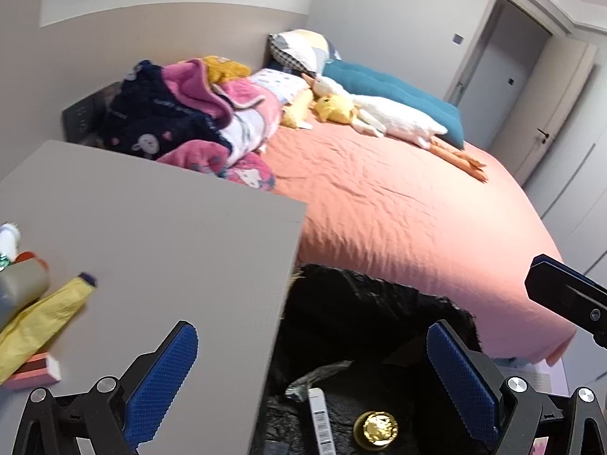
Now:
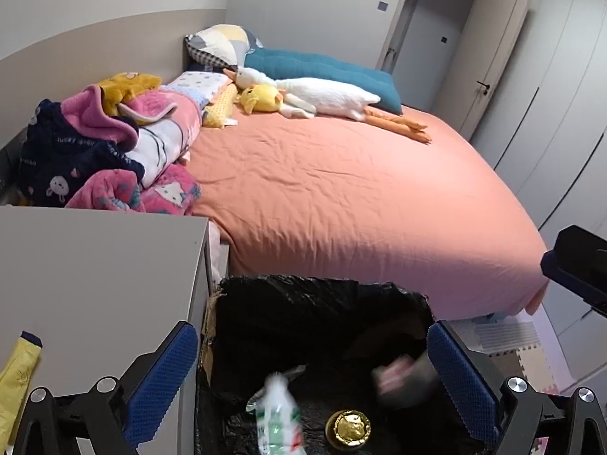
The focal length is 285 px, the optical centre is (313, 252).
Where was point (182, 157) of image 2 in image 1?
[259, 148]
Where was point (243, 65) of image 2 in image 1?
[321, 73]
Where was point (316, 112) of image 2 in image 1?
[385, 132]
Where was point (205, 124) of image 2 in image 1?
[282, 122]
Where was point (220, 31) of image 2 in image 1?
[303, 36]
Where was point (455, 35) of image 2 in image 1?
[522, 79]
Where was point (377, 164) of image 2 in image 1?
[436, 193]
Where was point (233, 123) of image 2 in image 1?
[307, 127]
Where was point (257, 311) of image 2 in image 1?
[324, 300]
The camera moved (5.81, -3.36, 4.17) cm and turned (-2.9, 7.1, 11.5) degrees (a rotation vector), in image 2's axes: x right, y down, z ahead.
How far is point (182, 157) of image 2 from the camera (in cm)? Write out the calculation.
In image 1: (259, 148)
Lens distortion: too large to triangulate
Depth: about 78.9 cm
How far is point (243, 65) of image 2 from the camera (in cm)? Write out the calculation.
In image 1: (321, 73)
Lens distortion: too large to triangulate
Depth: about 137.4 cm
